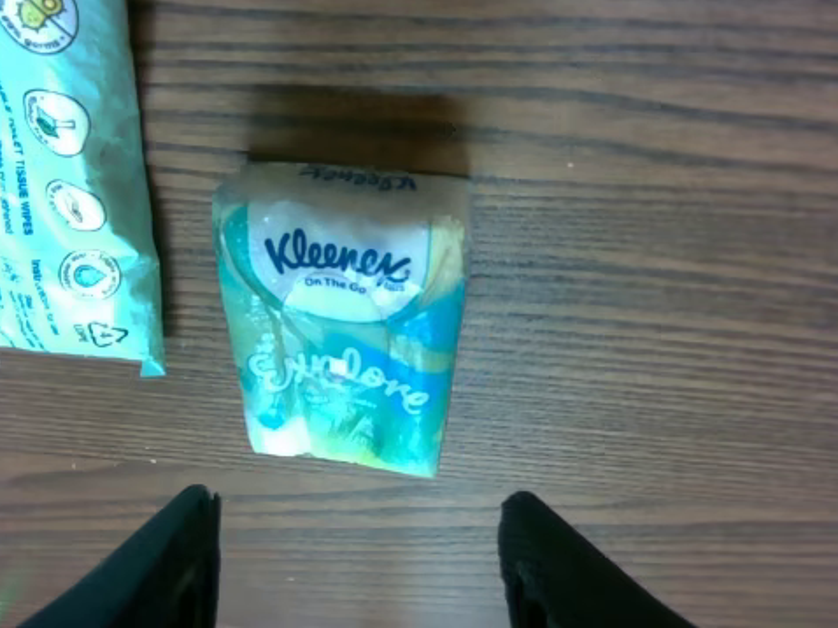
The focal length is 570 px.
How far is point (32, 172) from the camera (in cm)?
11.3
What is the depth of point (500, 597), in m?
0.234
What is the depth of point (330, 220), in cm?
10.9
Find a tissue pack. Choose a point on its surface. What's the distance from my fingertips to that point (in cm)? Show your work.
Where the fingertips would meet: at (374, 518), depth ≈ 9.5 cm
Tissue pack: at (340, 321), depth ≈ 12.0 cm
Forward = object depth - fingertip depth = 12.0 - 9.5 = 2.5 cm
Right of the fingertips ≈ -0.7 cm
Down from the fingertips ≈ -3.2 cm
Straight-line distance = sqrt(forward^2 + right^2 + down^2) = sqrt(2.5^2 + (-0.7)^2 + (-3.2)^2) = 4.1 cm
